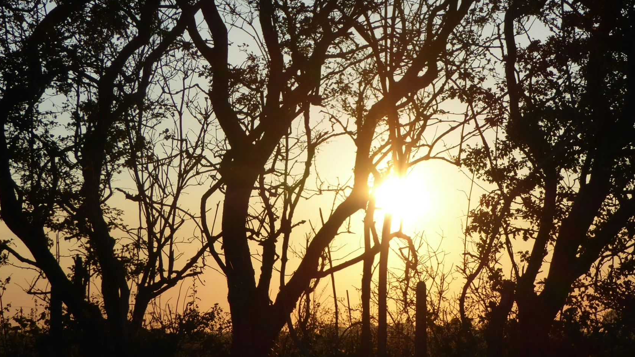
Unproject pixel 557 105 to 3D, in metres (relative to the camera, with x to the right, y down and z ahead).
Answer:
(3.88, -1.18, 10.84)

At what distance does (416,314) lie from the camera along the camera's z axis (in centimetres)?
968

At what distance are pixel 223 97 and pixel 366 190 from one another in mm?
3265

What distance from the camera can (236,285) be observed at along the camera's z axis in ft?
41.5

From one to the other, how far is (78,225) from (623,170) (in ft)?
32.2

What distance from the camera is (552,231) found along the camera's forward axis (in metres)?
11.1

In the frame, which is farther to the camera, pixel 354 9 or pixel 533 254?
pixel 354 9

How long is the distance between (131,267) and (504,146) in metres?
7.85

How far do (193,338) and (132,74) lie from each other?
239 inches

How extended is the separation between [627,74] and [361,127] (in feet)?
17.2

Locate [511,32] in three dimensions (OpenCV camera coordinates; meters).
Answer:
(3.60, -2.71, 12.49)

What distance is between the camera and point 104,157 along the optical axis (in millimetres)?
13025

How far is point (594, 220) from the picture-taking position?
1085 cm

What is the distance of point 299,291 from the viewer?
12.5 meters

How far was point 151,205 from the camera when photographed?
650 inches

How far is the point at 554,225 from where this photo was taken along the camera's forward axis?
437 inches

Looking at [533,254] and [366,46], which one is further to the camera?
[366,46]

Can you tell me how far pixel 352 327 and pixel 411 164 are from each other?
12.0ft

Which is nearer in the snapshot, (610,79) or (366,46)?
(610,79)

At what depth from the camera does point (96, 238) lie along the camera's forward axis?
44.8 ft

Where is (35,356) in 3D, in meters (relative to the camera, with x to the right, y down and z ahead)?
(-4.86, 3.07, 12.05)
